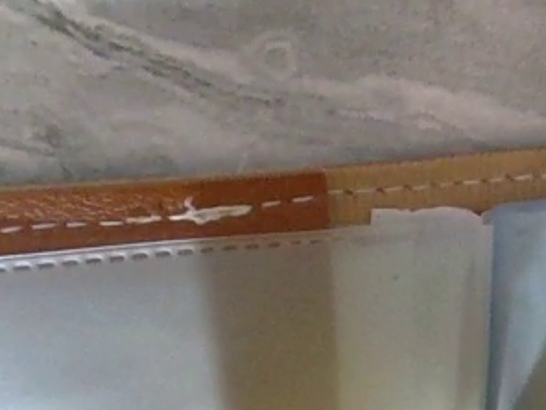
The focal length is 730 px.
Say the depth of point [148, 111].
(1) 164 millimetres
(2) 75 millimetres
(2) 75 millimetres
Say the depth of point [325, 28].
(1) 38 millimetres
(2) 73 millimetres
(2) 73 millimetres
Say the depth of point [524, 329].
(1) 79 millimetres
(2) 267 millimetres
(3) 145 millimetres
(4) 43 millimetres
(1) 79 millimetres
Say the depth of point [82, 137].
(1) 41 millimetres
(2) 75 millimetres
(2) 75 millimetres
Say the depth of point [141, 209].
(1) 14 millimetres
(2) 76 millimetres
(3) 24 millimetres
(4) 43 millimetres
(2) 76 millimetres
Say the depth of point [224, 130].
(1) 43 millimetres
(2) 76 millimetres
(2) 76 millimetres
